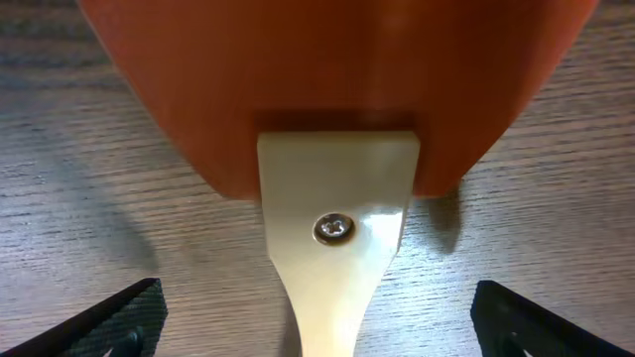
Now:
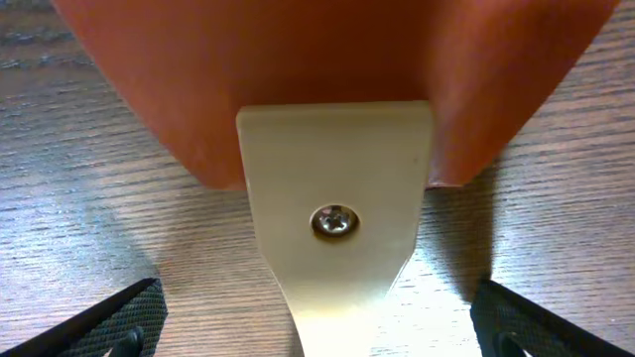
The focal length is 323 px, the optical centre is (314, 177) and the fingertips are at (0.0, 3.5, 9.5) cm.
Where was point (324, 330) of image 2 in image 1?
[320, 320]
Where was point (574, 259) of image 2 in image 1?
[526, 254]
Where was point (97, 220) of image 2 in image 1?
[110, 224]
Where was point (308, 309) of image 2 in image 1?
[307, 303]
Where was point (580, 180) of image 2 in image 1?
[531, 190]
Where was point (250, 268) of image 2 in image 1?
[252, 265]
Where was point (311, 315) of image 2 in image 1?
[309, 309]
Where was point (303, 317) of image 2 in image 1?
[303, 311]
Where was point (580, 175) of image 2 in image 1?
[531, 186]
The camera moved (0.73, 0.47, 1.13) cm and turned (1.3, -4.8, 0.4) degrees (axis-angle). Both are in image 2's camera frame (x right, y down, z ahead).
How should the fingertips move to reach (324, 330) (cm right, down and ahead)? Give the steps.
Match in image 1: (320, 320)
Lens distortion: small
Without the rotation = (320, 320) rotated by (-1.3, 4.8, -0.4) degrees = (348, 329)
Parallax in x = 348 - 324 = 24 px
Pixels from centre = 348 - 314 = 34 px
Depth = (focal length × move right - pixels from centre × move ahead) / parallax = (323 × 0.73 - 34 × 1.13) / 24 = (235.79 - 38.42) / 24 = 197.37 / 24 = 8.2 cm
Right of the camera = (x - centre x) × depth / focal length = (324 - 314) × 8.2 / 323 = 0.3 cm
Down from the camera = (y - centre y) × depth / focal length = (330 - 177) × 8.2 / 323 = 3.9 cm
From the fingertips = (right, down, depth) - fingertips = (0.3, 3.9, 8.2) - (0.0, 3.5, 9.5) = (0.3, 0.4, -1.3) cm
Between the fingers? yes
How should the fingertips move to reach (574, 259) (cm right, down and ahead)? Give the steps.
Match in image 1: (526, 254)
Lens distortion: small
Without the rotation = (526, 254) rotated by (-1.3, 4.8, -0.4) degrees = (569, 265)
Parallax in y = 265 - 259 = 6 px, too small to triangulate
Depth by eye ≈ 8.9 cm
Right of the camera = (x - centre x) × depth / focal length = (574 - 314) × 8.9 / 323 = 7.2 cm
Down from the camera = (y - centre y) × depth / focal length = (259 - 177) × 8.9 / 323 = 2.3 cm
From the fingertips = (right, down, depth) - fingertips = (7.2, 2.3, 8.9) - (0.0, 3.5, 9.5) = (7.2, -1.2, -0.6) cm
Between the fingers? no
